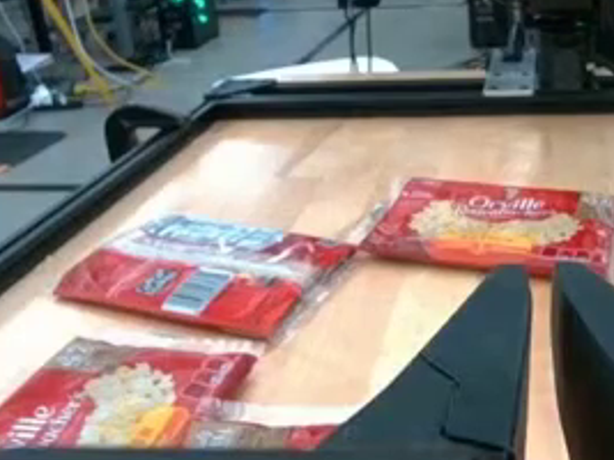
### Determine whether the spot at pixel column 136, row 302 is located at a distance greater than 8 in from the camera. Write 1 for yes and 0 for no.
1

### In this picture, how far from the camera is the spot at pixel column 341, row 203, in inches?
Close to 22.7 in.

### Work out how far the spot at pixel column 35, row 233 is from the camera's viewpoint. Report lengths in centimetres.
I'd estimate 56.6 cm.

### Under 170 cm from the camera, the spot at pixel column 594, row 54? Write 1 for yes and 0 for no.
1

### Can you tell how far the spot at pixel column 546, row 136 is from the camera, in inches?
It's roughly 25.6 in from the lens.

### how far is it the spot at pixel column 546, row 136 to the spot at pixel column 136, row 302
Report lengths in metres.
Roughly 0.382 m in a straight line.

